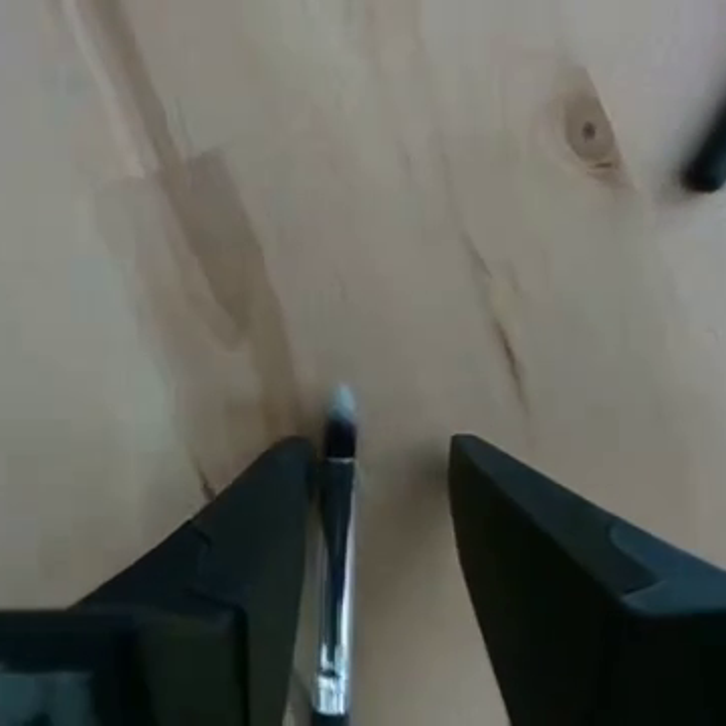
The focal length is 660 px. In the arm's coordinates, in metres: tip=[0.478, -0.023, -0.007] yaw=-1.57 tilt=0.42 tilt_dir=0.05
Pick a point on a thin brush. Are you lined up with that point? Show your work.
Thin brush: at (337, 575)
Spot straight below the gripper: (388, 469)
Gap right in the image ≈ -0.008 m
Gap up in the image ≈ -0.017 m
Image right, in the arm's axes = (cos(yaw), sin(yaw)) = (cos(-1.57), sin(-1.57)) = (0.001, -1.000)
Image up, in the arm's axes = (-sin(yaw), cos(yaw)) = (1.000, 0.001)
Move = gap right × image right + gap up × image up = -0.008 × (0.001, -1.000) + (-0.017) × (1.000, 0.001) = (-0.017, 0.008) m
Target = tip + move = (0.478, -0.023) + (-0.017, 0.008) = (0.461, -0.015) m
Distance to move = √((-0.017)² + 0.008²) = 0.019 m
Lined up (within 0.02 m)? 0.019 < 0.02, so yes
